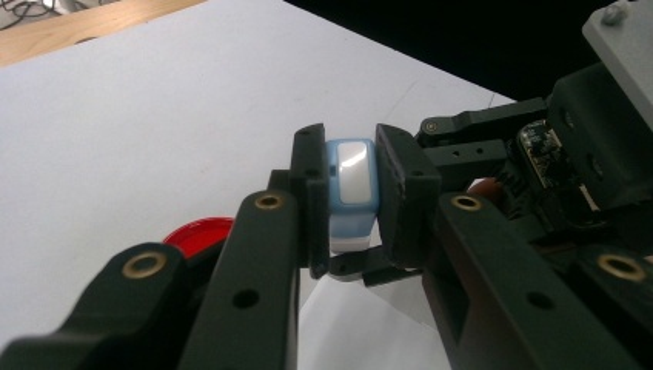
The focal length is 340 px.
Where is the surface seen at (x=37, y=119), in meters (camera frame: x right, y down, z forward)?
(-0.221, -0.050, 0.254)

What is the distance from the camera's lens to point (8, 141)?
235 millimetres

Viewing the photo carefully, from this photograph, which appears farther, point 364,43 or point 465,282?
point 364,43

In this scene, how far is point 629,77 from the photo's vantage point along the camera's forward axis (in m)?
0.087

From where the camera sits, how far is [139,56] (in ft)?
1.088

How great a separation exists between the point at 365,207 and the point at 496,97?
1.315 ft

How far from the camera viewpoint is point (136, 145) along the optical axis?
25.7 centimetres

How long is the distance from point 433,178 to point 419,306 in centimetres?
15.9

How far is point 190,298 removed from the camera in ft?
0.220

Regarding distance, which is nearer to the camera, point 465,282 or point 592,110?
point 465,282

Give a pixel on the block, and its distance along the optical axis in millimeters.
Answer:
(348,221), 107 millimeters

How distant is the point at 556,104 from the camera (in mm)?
117

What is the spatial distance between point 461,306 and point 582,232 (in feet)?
0.277

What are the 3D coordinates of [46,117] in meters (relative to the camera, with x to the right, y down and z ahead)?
(-0.216, -0.052, 0.256)

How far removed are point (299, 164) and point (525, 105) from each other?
115 millimetres

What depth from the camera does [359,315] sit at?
20.5 cm

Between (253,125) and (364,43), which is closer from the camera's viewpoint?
(253,125)

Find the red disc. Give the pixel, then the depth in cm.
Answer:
(196, 233), 20.5 cm

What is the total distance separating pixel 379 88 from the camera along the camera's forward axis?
1.269 ft
